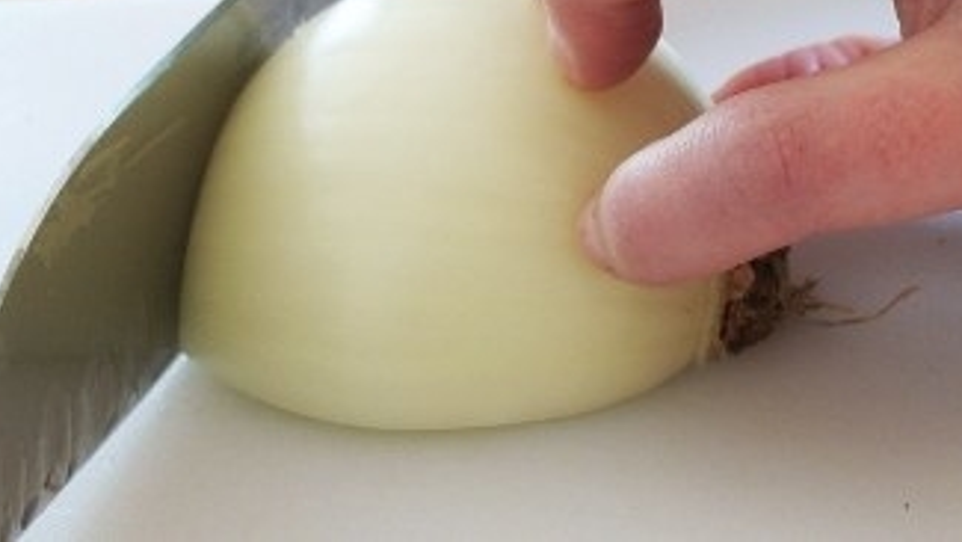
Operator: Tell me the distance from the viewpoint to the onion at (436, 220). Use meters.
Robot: Roughly 0.303 meters.
